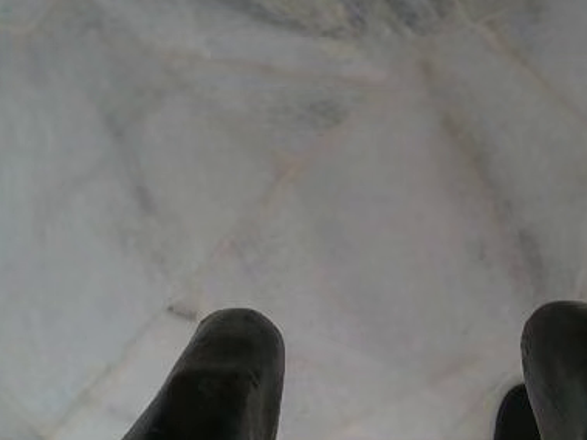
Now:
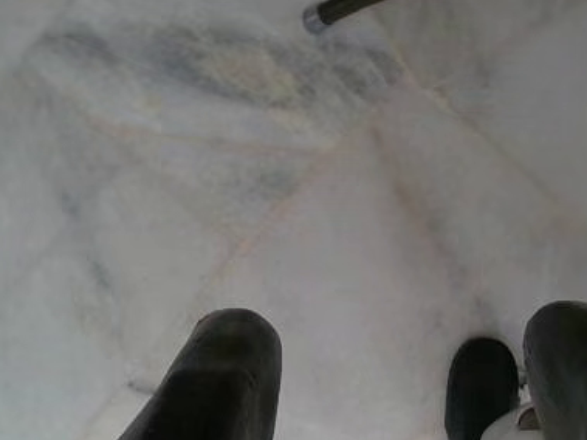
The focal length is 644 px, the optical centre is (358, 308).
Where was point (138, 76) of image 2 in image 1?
[189, 2]
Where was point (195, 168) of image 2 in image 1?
[244, 94]
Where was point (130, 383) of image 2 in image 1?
[171, 307]
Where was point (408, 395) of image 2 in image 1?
[449, 326]
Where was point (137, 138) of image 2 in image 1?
[186, 63]
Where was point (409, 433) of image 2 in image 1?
[450, 363]
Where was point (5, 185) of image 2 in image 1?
[51, 106]
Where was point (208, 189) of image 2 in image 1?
[256, 116]
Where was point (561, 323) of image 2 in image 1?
on the gripper
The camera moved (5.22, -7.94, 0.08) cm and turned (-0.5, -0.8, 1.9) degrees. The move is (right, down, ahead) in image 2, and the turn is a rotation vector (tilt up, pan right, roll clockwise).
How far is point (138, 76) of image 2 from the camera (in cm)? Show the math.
Same point in image 1: (189, 2)
Lens distortion: small
Corrected for the turn = (189, 2) rotated by (0.5, 0.8, -1.9) degrees = (188, 2)
Disparity in y = 2 - 76 = -74 px
Pixels from centre = 2 - 308 = -306 px
Depth = (focal length * move down - pixels from centre * move ahead) / disparity = (644 * (-7.94) - (-306) * 0.08) / (-74) = (-5113.36 - (-24.48)) / (-74) = -5088.88 / (-74) = 68.8 cm
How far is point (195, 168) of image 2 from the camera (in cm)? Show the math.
Same point in image 1: (244, 94)
Lens distortion: small
Corrected for the turn = (244, 94) rotated by (0.5, 0.8, -1.9) degrees = (246, 92)
Disparity in y = 92 - 168 = -76 px
Pixels from centre = 92 - 308 = -216 px
Depth = (focal length * move down - pixels from centre * move ahead) / disparity = (644 * (-7.94) - (-216) * 0.08) / (-76) = (-5113.36 - (-17.28)) / (-76) = -5096.08 / (-76) = 67.1 cm
